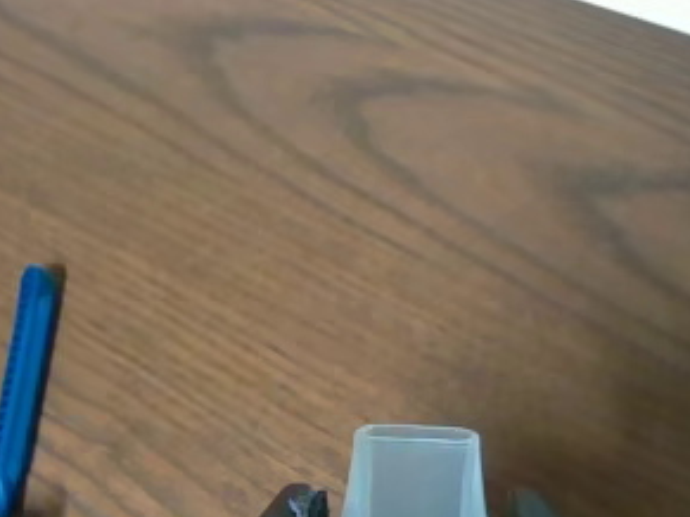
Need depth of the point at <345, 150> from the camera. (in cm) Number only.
34.0
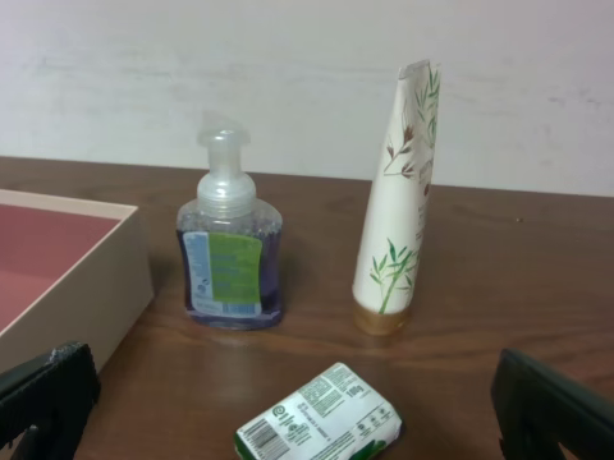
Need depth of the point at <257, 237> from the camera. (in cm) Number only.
29.5
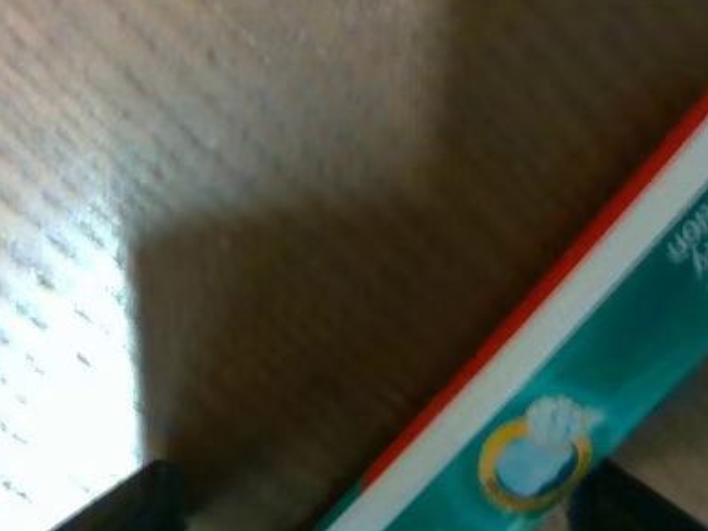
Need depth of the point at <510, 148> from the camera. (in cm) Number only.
8.3
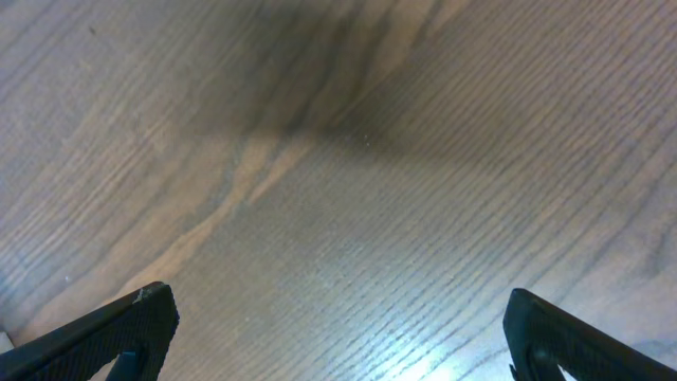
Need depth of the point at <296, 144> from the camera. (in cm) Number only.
22.1
